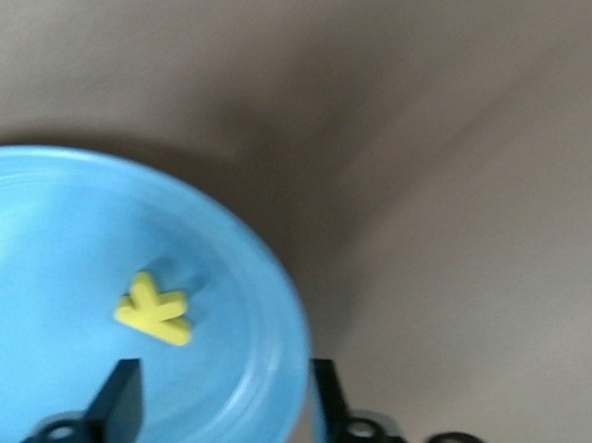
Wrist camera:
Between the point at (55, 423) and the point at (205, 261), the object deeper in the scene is the point at (205, 261).
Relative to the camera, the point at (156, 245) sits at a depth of 7.7 inches.
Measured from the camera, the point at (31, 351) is 8.2 inches away.
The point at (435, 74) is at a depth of 7.7 inches.
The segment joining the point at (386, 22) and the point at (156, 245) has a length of 4.8 inches.
